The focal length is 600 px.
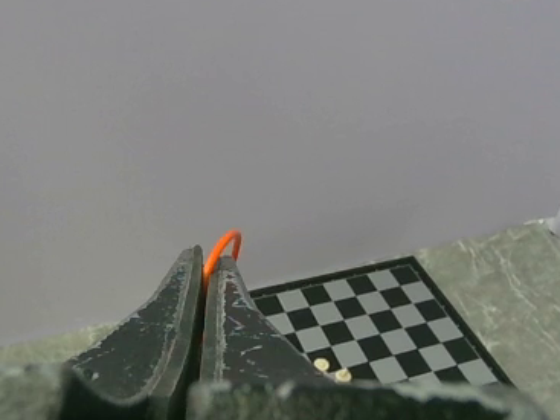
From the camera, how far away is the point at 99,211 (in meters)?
0.708

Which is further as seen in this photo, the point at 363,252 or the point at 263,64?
the point at 363,252

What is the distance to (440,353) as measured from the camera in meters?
0.795

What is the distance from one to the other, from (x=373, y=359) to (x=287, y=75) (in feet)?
1.226

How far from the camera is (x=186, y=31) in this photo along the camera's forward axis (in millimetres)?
608

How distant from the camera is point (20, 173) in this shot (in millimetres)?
637

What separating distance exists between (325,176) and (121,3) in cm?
36.0

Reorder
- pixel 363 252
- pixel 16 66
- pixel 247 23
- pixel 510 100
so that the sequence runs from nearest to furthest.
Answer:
pixel 16 66 < pixel 247 23 < pixel 510 100 < pixel 363 252

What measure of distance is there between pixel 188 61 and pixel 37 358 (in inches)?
17.08

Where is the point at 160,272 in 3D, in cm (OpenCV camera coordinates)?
(-16.2, 8.5, 80.6)

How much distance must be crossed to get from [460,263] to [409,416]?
971 millimetres

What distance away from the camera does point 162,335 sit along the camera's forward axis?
92mm

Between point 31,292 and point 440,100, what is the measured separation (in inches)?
23.13

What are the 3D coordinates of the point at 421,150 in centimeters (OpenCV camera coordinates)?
(19.6, -8.3, 84.6)

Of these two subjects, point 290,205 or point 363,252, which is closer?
point 290,205

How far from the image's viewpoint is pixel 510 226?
1.039 meters

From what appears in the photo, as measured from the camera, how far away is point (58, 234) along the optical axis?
706 millimetres

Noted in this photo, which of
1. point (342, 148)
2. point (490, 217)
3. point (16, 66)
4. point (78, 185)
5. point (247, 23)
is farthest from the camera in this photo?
point (490, 217)

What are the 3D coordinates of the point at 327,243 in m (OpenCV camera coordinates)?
(0.069, 0.049, 0.895)

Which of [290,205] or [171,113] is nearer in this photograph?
[171,113]

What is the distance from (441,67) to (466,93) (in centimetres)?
6.7

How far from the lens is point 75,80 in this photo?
0.595m

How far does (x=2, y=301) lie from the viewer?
73.7 centimetres
